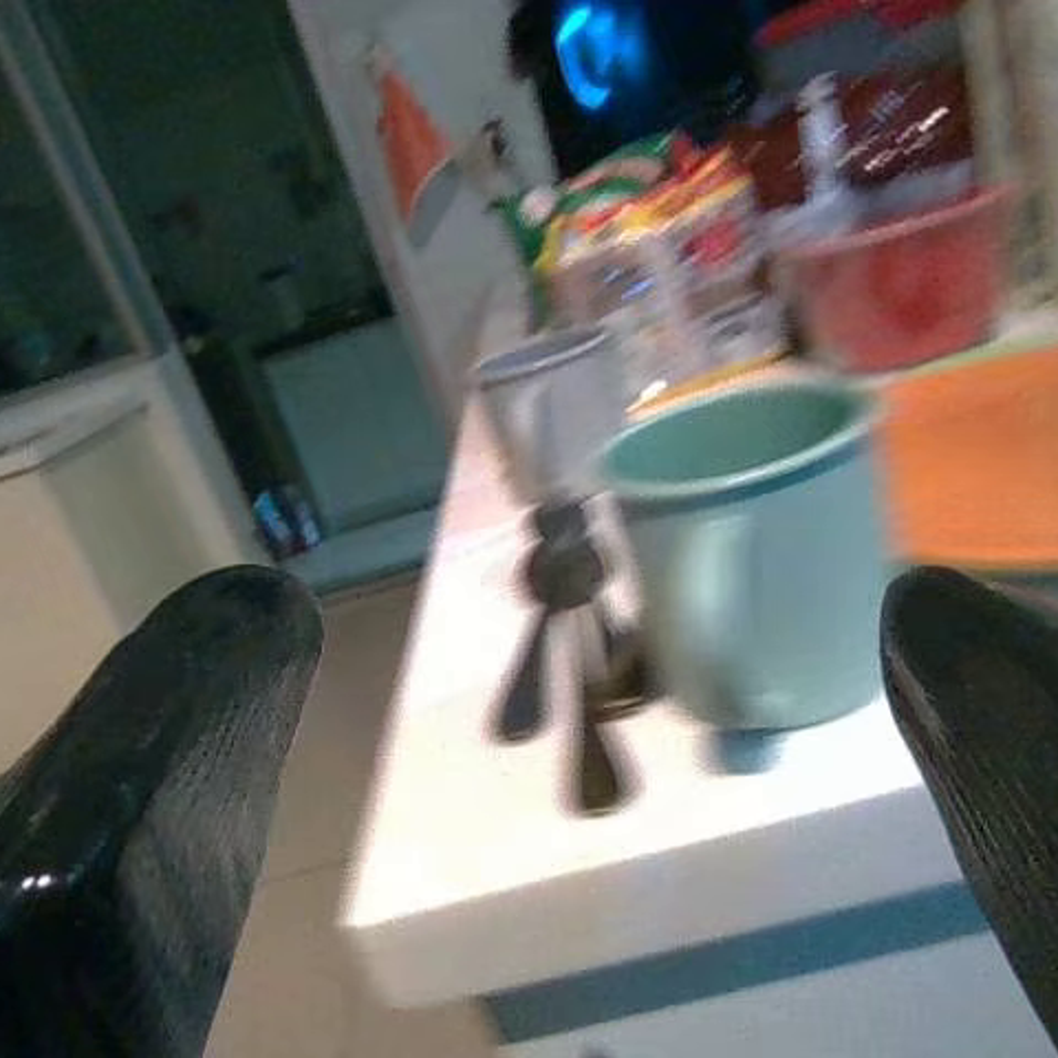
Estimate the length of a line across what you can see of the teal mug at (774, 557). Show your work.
Actual size ≈ 6.8 cm
Edges: (642, 584), (884, 535)
Size in the image = √((884 − 642)² + (584 − 535)²) = 247 px
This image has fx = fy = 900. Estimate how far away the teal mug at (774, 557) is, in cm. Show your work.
Distance from the camera = focal length × actual size ÷ size in the image = 900 × 6.8 ÷ 247 = 24.8 cm
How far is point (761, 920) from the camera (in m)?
0.238
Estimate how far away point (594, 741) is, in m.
0.274
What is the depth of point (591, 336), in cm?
50.9
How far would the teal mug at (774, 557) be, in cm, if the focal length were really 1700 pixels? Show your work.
Distance from the camera = focal length × actual size ÷ size in the image = 1700 × 6.8 ÷ 247 = 46.8 cm
